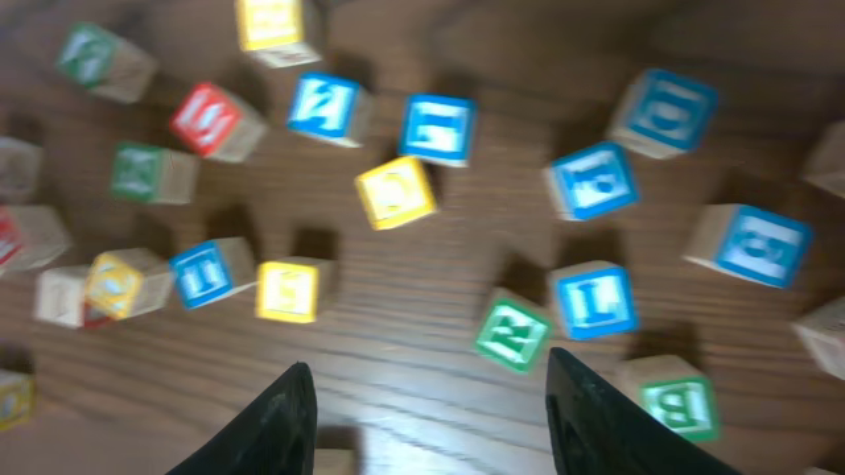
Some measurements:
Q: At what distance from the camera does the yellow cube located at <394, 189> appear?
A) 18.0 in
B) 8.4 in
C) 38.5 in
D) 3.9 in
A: B
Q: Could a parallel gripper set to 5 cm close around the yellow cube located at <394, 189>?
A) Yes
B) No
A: A
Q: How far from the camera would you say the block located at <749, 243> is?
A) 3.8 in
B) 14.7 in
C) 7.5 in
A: C
